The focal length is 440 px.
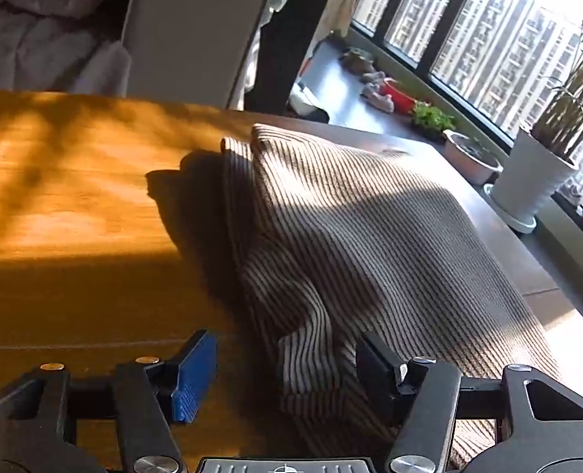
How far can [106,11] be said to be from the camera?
26.89 inches

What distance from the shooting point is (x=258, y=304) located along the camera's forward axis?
227 mm

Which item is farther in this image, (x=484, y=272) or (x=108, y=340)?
(x=484, y=272)

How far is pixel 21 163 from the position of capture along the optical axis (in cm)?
25.4

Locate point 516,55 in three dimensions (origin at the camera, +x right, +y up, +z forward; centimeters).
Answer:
(134.8, 107.6, 218.1)

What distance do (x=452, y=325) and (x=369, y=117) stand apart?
2.205 m

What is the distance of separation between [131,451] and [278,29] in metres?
1.360

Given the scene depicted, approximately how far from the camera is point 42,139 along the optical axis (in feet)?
0.923

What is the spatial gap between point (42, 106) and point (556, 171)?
1861mm

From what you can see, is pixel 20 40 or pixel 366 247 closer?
pixel 366 247

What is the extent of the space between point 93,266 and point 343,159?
0.188 meters

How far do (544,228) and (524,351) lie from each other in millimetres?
2013

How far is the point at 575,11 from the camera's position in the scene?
1.760m

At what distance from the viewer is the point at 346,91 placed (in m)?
2.535

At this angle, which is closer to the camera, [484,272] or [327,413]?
[327,413]

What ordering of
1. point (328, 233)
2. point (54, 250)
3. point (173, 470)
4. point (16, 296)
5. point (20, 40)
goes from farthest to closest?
point (20, 40), point (328, 233), point (54, 250), point (16, 296), point (173, 470)

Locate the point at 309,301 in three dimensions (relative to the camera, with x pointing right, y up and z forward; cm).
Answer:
(0.9, -3.3, 22.0)

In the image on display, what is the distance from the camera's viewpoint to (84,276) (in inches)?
8.25

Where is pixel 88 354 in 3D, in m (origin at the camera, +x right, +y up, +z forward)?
(-0.092, -0.054, 0.177)

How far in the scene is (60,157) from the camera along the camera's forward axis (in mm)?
274

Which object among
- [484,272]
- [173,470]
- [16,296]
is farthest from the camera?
[484,272]

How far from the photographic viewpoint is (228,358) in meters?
0.206

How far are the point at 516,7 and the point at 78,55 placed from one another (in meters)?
2.526
